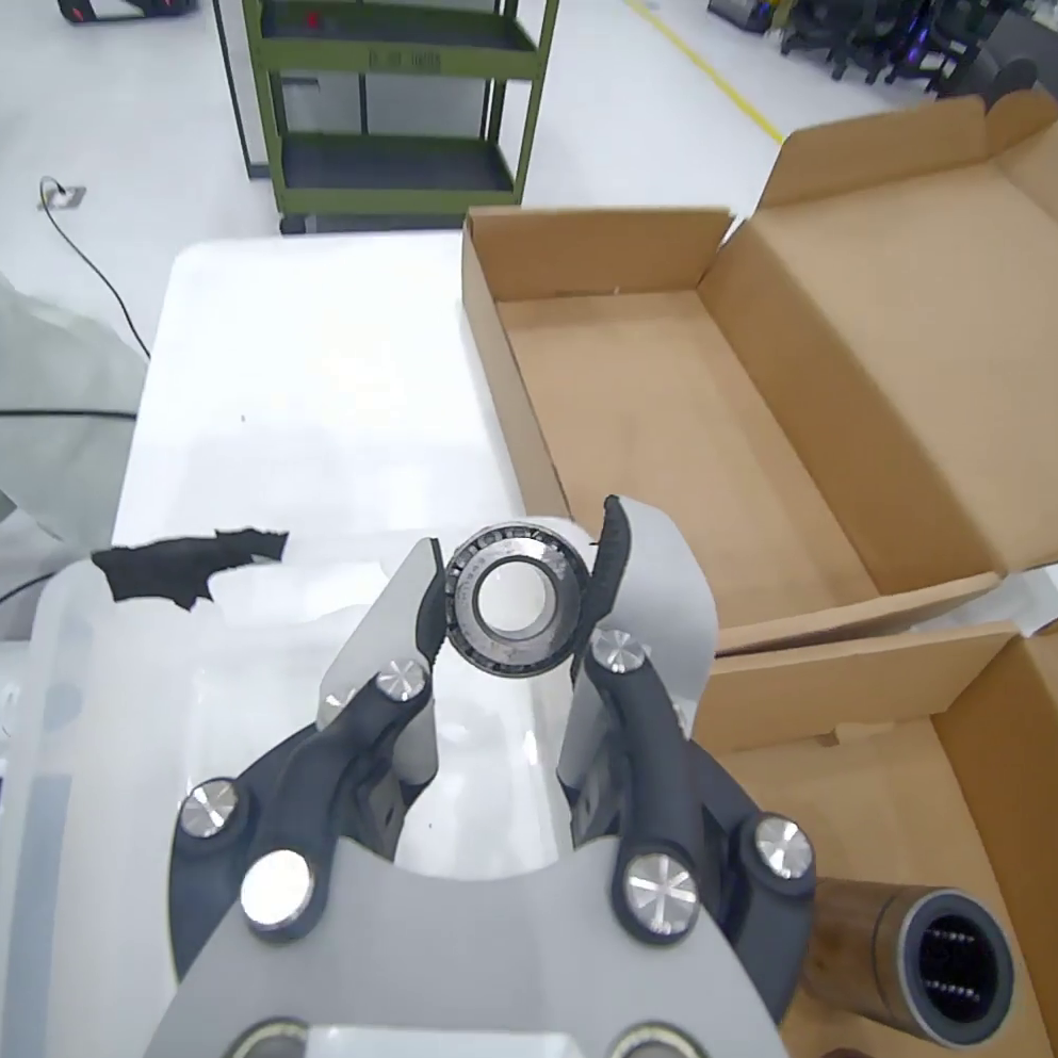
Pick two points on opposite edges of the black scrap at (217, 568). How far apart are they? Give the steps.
Actual size ≈ 6.1 cm
Edges: (109, 585), (280, 559)
Size in pixels = √((280 − 109)² + (585 − 559)²) = 173 px
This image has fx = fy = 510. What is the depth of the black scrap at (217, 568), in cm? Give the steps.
Distance = focal length × actual size / size in pixels = 510 × 6.1 / 173 = 18.0 cm
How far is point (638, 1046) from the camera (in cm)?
4.5
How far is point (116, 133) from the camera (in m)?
1.48
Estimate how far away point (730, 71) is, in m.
2.17
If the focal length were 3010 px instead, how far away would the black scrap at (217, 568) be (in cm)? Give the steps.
Distance = focal length × actual size / size in pixels = 3010 × 6.1 / 173 = 106.1 cm
